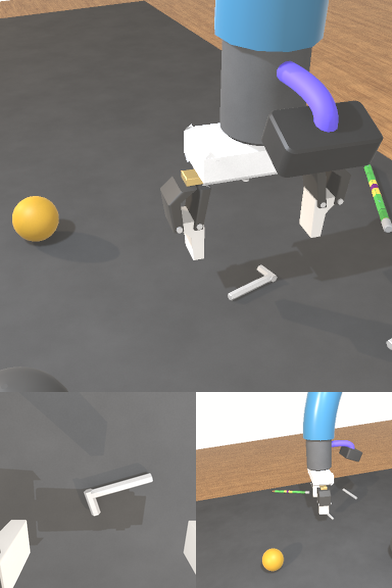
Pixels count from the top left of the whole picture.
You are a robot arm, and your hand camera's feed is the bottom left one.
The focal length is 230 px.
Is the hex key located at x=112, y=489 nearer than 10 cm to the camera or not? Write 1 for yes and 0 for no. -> 0
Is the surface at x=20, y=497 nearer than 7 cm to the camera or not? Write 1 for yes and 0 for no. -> 0
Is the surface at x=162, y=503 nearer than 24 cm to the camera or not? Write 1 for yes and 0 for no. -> 1
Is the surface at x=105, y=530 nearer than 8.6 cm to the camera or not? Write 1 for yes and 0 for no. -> 0
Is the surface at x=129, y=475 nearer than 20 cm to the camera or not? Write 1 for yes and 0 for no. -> 1
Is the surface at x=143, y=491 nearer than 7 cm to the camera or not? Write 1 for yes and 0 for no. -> 0
